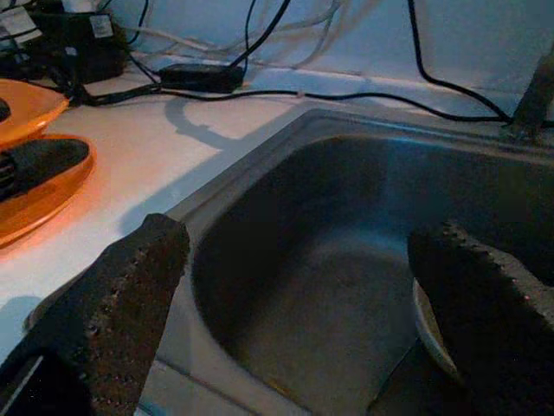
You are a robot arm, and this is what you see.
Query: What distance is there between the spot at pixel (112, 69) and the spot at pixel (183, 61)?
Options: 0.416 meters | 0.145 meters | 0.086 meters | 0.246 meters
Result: 0.145 meters
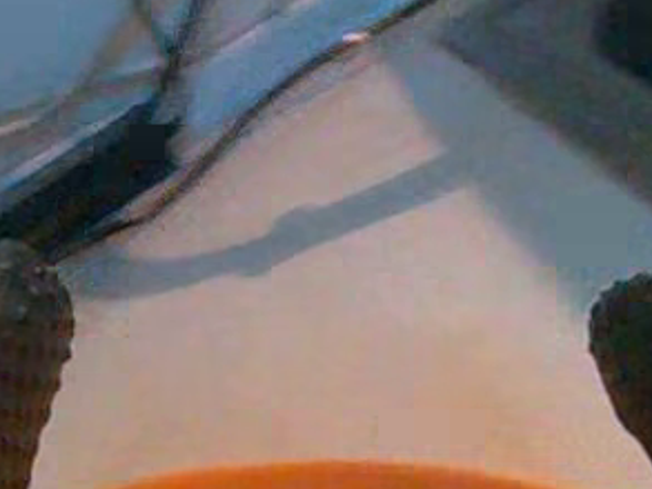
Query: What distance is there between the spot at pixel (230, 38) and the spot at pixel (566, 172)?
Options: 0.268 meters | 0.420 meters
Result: 0.268 meters
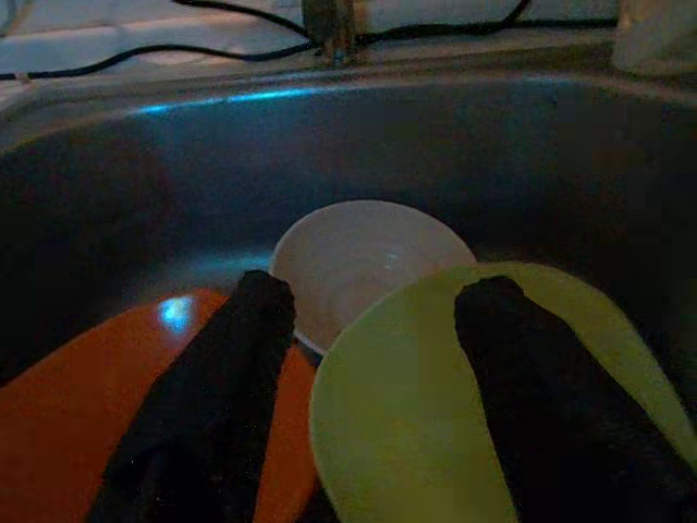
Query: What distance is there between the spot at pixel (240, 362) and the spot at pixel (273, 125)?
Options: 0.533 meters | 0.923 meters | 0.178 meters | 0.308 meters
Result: 0.308 meters
